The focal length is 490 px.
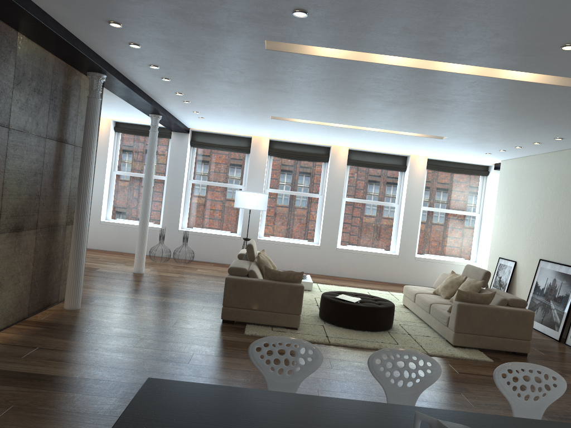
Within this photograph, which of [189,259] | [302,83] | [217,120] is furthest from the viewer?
[189,259]

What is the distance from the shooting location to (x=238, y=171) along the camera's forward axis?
11.7 metres

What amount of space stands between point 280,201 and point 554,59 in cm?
817

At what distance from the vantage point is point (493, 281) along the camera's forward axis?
997 cm

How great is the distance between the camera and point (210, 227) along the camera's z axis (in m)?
11.7

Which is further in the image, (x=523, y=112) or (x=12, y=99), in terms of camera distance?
(x=523, y=112)

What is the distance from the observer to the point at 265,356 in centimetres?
281

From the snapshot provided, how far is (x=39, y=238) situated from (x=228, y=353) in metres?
2.49

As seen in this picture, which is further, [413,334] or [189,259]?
[189,259]

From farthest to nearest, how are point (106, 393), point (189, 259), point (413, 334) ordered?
1. point (189, 259)
2. point (413, 334)
3. point (106, 393)

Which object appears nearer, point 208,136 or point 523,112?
point 523,112

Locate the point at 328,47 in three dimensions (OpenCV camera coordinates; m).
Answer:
(0.38, -1.45, 4.31)

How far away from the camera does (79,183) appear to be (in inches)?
237

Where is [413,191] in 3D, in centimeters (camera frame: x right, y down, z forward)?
(296, -52, 1146)

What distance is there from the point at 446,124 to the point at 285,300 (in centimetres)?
348

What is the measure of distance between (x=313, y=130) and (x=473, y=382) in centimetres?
550

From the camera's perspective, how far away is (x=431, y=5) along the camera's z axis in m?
3.21

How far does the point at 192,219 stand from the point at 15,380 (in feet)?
26.1

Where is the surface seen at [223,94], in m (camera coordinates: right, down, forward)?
(-0.87, -1.67, 6.89)

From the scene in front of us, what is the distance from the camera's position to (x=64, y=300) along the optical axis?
6.08 meters

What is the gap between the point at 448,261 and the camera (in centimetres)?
1152

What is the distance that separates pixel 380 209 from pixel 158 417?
10.3 meters

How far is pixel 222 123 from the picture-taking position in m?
9.77
